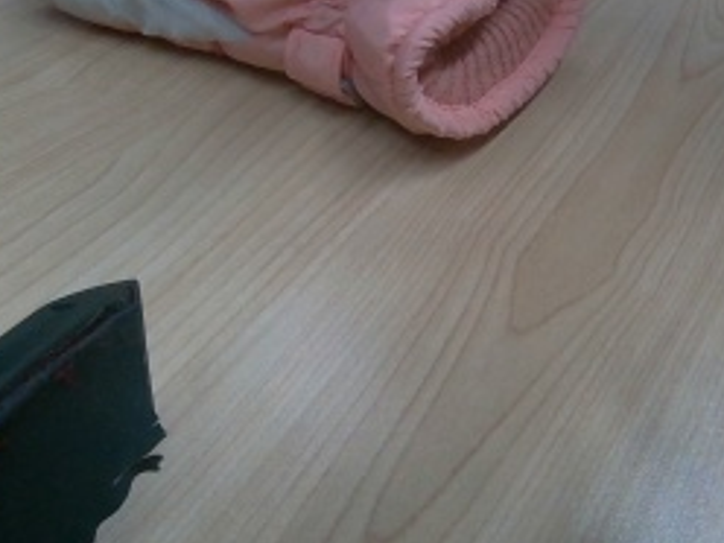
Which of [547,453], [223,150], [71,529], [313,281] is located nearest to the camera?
[71,529]

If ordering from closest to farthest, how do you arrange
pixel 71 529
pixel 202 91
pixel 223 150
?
pixel 71 529 → pixel 223 150 → pixel 202 91

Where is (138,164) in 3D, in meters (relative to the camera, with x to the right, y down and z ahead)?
(-0.067, -0.032, 0.195)

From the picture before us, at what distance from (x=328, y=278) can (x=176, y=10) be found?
117 mm

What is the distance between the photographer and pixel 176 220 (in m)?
0.179

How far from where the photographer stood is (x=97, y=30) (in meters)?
0.250

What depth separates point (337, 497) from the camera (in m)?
0.124

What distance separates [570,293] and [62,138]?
16.2cm

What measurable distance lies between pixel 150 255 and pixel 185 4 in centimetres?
9.4

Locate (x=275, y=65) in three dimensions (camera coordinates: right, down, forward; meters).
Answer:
(-0.028, -0.067, 0.209)

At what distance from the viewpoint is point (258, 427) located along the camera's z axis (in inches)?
5.32

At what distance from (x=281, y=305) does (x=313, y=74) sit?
7.8 cm

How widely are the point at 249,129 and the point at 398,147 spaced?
48 mm

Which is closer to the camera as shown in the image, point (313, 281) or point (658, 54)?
point (313, 281)

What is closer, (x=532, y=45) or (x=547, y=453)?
(x=547, y=453)

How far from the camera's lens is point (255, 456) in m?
0.131

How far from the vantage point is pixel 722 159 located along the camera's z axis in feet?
0.612

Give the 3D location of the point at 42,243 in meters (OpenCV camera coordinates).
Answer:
(-0.086, -0.007, 0.174)

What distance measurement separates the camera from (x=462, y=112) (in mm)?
187

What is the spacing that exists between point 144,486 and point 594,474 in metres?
0.090

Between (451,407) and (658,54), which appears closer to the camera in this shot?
(451,407)

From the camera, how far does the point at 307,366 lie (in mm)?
145

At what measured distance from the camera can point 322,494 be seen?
125 millimetres
